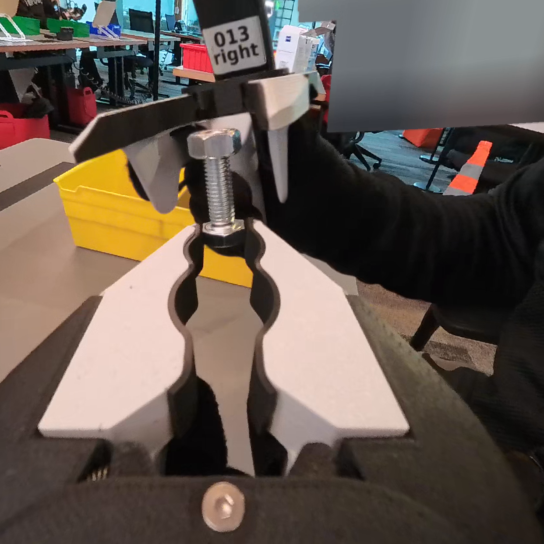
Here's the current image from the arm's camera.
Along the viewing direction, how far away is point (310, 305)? 0.093 meters
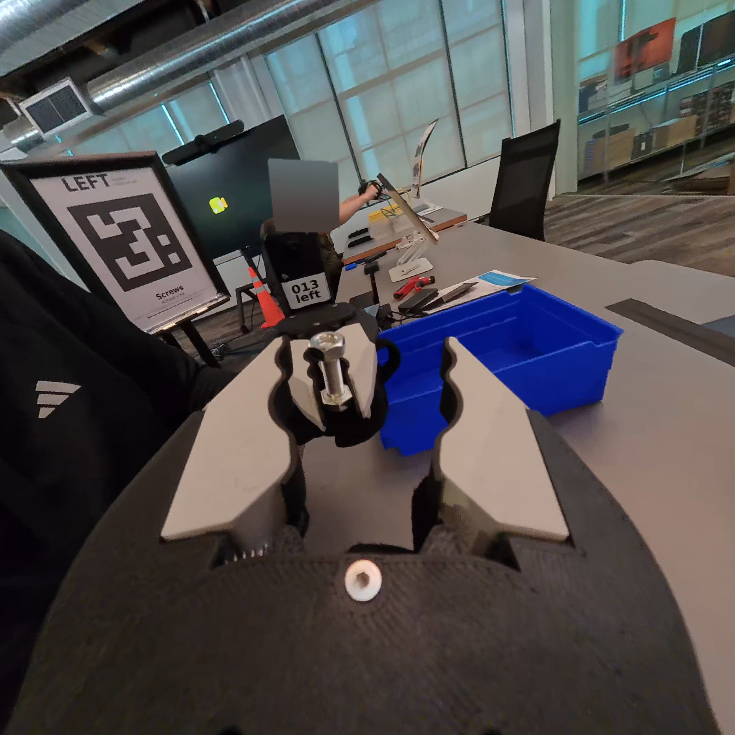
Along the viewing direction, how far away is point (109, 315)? 0.342 meters
